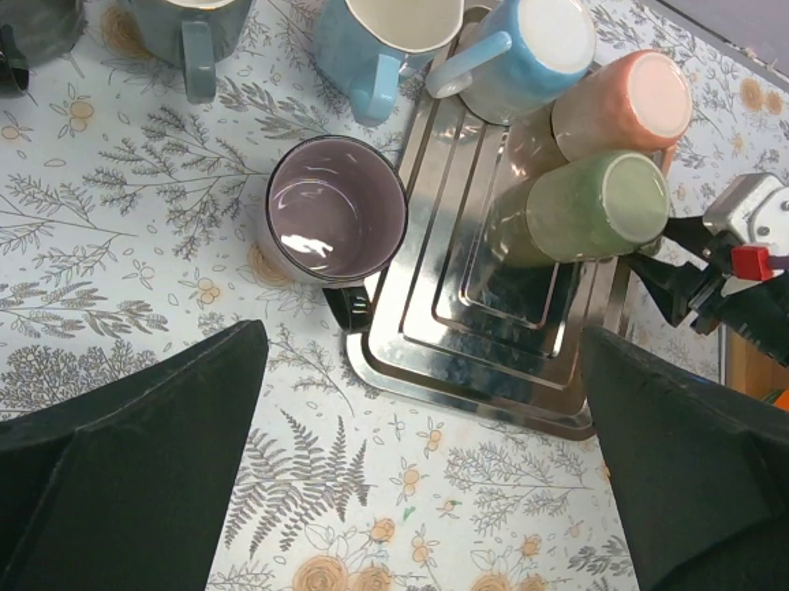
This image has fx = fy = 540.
The distance of the blue mug located at (528,51) from the floral cloth located at (371,492) is about 348 millimetres.
Lengthwise, the blue mug located at (528,51) comes in at around 115 millimetres.
The estimated width of the blue mug located at (528,51) is 82 millimetres.
